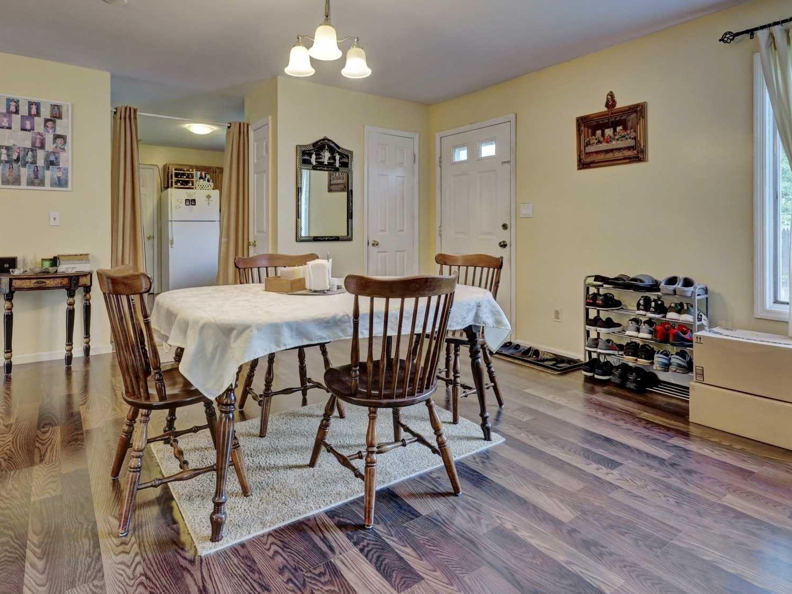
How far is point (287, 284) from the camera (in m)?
2.258
